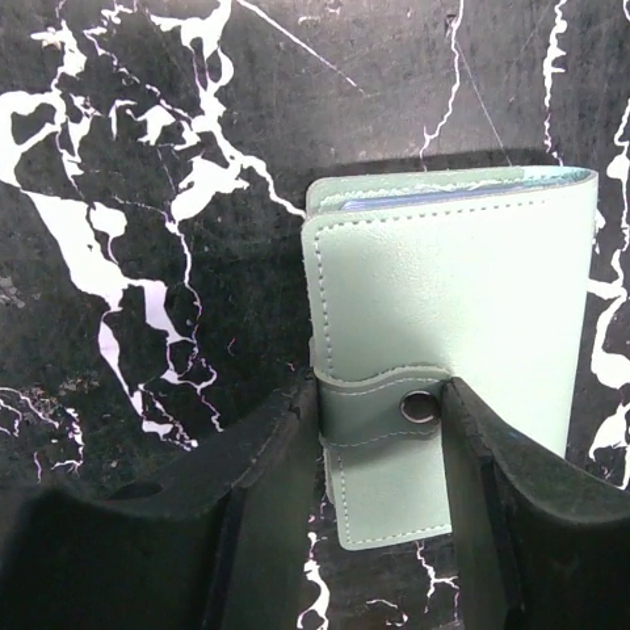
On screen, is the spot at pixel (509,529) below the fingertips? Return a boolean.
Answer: true
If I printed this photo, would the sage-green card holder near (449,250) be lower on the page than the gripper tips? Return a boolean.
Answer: false
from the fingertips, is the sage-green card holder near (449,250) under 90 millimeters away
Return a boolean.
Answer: true
